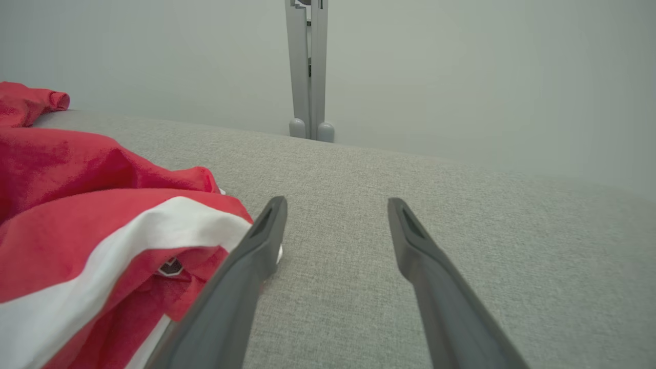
Work out how far the spot at 301,286 is from the camera's viewpoint.
(A) 17.0cm
(B) 35.2cm
-> A
What is the depth value of the spot at 58,305?
(A) 6.2cm
(B) 4.0cm
(C) 15.0cm
(D) 9.7cm
-> D
What's the camera's distance to the spot at 271,329?
(A) 7.9cm
(B) 2.2cm
(C) 15.0cm
(D) 4.1cm
-> C
Please tell me the depth of the spot at 493,54 as seen from the camera.
(A) 23.5cm
(B) 44.6cm
(C) 84.5cm
(D) 12.4cm
-> B
For my depth test, please say which of the spot at 560,126 and the spot at 174,236 is the farther object.
(A) the spot at 174,236
(B) the spot at 560,126
-> B
Tell me the distance from the viewpoint to the spot at 494,91.
(A) 48.6cm
(B) 99.7cm
-> A
